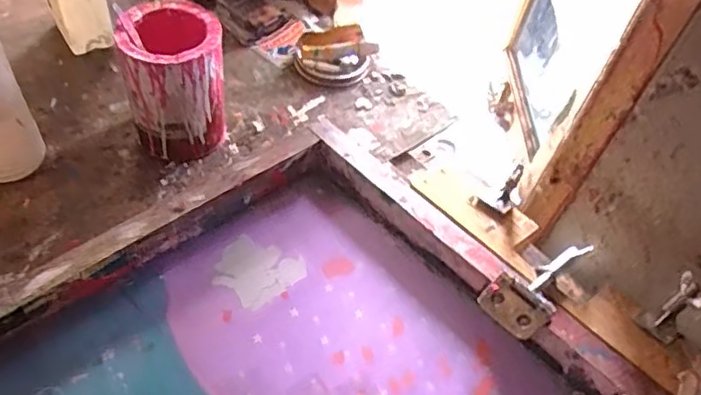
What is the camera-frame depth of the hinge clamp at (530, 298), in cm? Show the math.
Opposite edges: (505, 330), (591, 244)
True size across the view ≈ 11.8 cm
Size in pixels = √((591 - 505)² + (330 - 244)²) = 122 px
Focal length ≈ 580 px
Distance = focal length × true size / size in pixels = 580 × 11.8 / 122 = 56.1 cm
